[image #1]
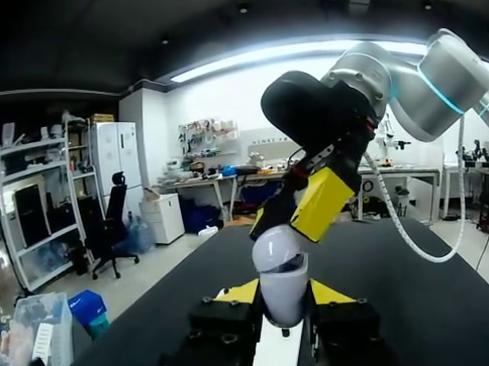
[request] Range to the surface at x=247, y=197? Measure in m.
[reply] ~2.9 meters
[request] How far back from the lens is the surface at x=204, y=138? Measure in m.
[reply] ~3.5 meters
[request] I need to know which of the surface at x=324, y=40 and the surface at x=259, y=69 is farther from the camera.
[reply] the surface at x=259, y=69
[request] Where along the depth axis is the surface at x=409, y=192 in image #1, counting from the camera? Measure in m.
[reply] ~2.3 meters
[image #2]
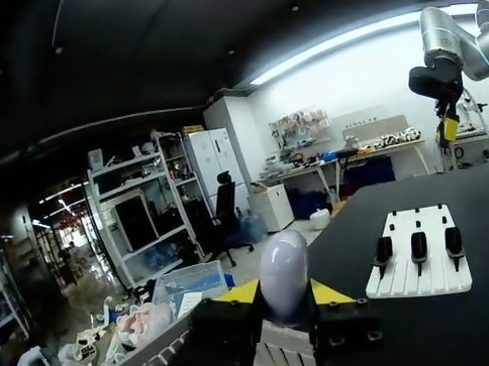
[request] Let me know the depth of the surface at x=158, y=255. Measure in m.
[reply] ~2.8 meters
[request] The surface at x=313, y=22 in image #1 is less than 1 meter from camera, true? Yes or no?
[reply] no
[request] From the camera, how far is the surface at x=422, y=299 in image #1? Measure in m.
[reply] ~0.2 meters
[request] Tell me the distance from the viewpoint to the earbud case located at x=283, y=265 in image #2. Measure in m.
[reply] ~0.1 meters
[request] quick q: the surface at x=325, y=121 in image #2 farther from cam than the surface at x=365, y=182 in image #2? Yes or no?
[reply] yes
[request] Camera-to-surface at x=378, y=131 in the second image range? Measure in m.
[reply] ~2.6 meters
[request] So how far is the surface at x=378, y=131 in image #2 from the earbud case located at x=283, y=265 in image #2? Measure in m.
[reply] ~3.3 meters
